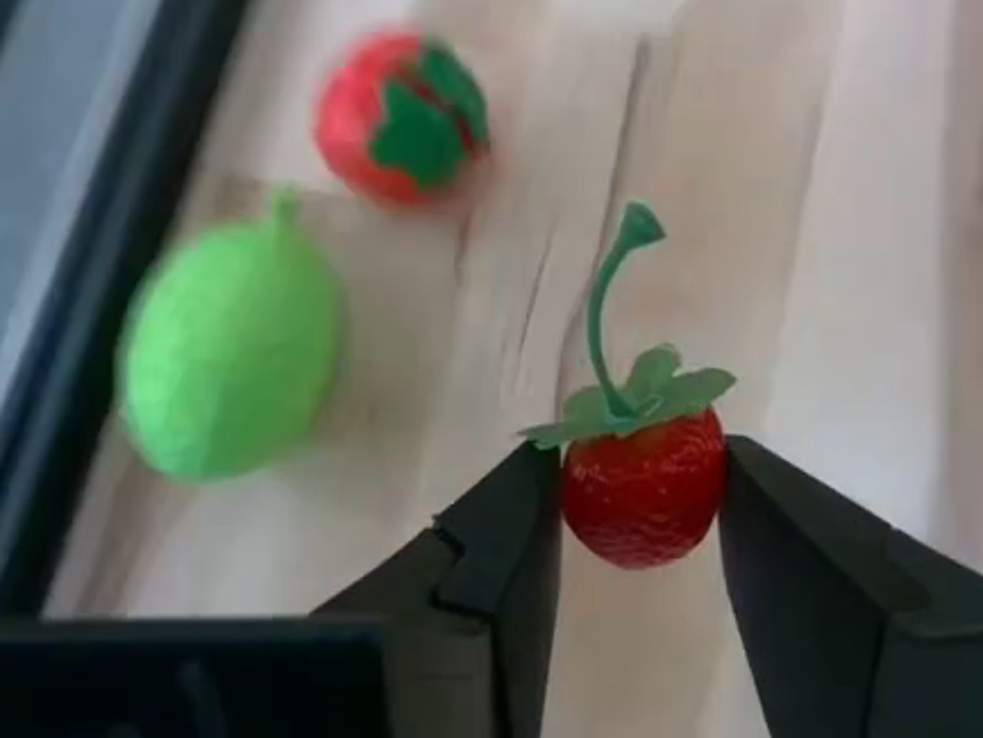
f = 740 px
Q: If the green fruit seen at (237, 309) were moved to the other side of the small red toy strawberry seen at (398, 130), which way would it travel in the picture, left or right?
A: Right.
Q: Suppose a bug flipped the camera feed horizontally. Would the green fruit seen at (237, 309) then show up to the left or right of the small red toy strawberry seen at (398, 130)?
A: Right.
Q: A curtain is raised over the photo from its bottom edge. Which of the small red toy strawberry seen at (398, 130) or the green fruit seen at (237, 309) gets covered first?
A: The green fruit.
